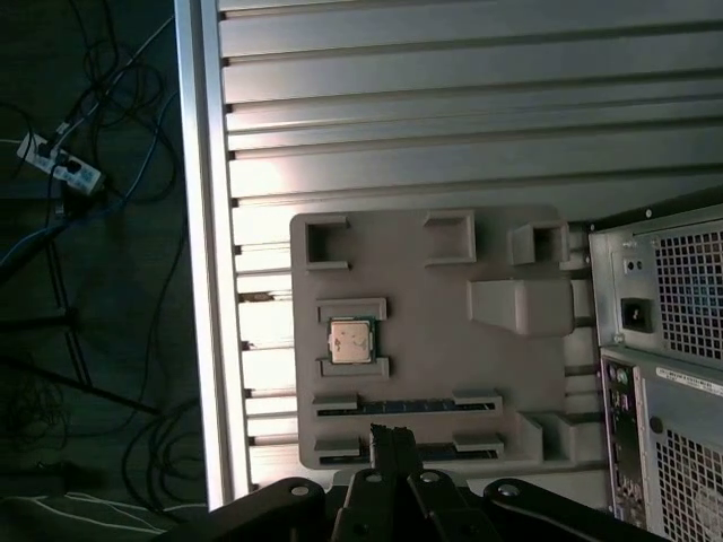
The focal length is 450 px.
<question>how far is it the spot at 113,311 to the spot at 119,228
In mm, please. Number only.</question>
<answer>226</answer>
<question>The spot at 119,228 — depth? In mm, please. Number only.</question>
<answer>1210</answer>
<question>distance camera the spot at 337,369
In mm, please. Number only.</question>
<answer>354</answer>
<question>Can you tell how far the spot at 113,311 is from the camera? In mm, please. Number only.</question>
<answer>1210</answer>
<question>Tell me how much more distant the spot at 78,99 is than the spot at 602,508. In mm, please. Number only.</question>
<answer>845</answer>
